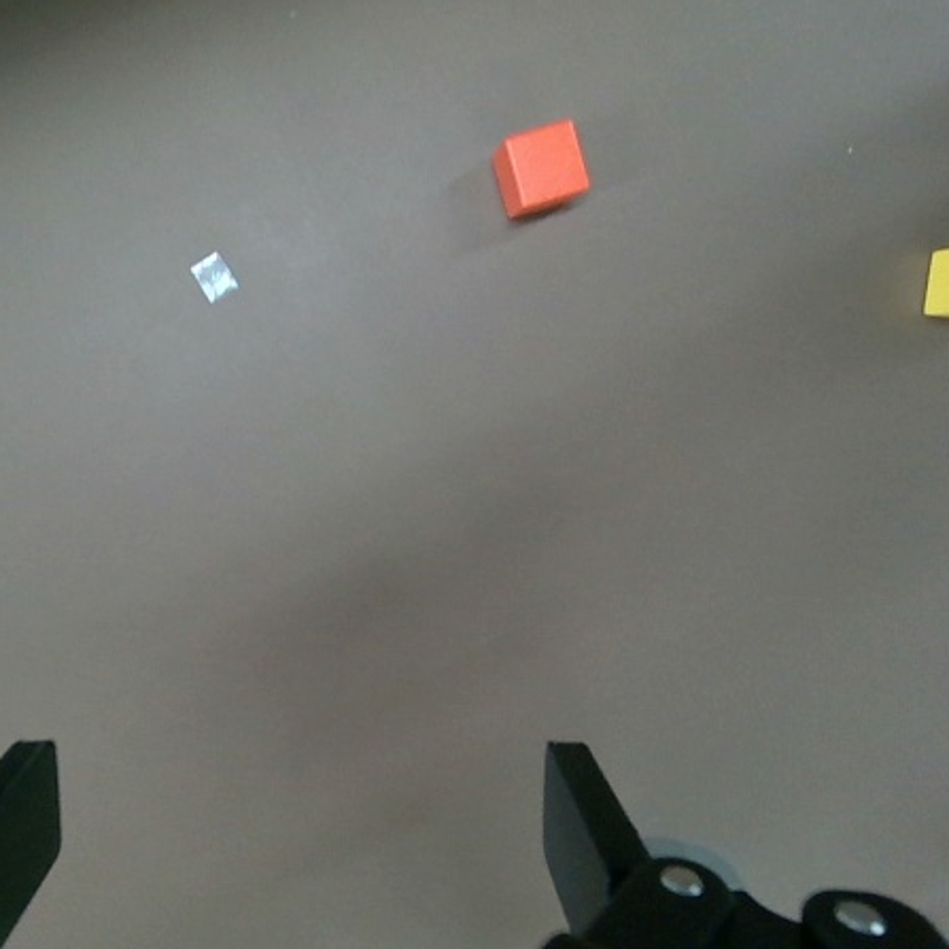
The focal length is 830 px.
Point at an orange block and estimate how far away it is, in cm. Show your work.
Location: (542, 164)
Endpoints: (499, 181), (583, 157)
Size in the image = √((583 − 499)² + (181 − 157)²) = 87 px
Real size ≈ 5.8 cm
Distance = focal length × real size ÷ size in the image = 830 × 5.8 ÷ 87 = 55.3 cm
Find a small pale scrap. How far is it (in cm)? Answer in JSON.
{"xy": [215, 279], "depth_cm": 61.1}
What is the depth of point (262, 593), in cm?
64.2
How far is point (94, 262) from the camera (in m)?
0.61
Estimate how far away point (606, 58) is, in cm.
60.1
